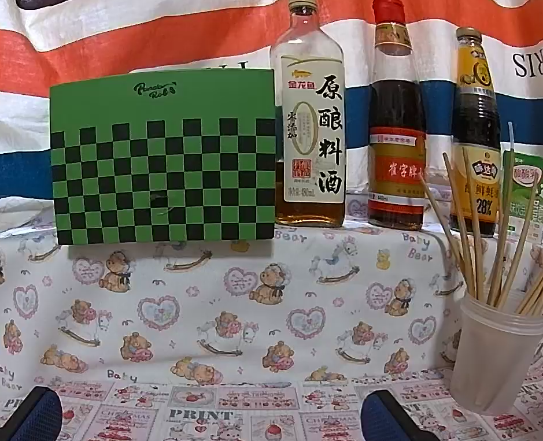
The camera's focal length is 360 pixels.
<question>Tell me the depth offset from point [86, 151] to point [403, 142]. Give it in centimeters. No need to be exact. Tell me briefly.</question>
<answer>Depth difference is 9 cm.</answer>
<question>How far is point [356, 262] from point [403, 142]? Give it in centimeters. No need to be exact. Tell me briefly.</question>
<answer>About 13 cm, straight-line.</answer>
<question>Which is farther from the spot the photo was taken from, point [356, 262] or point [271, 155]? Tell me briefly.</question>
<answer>Looks like point [356, 262].</answer>
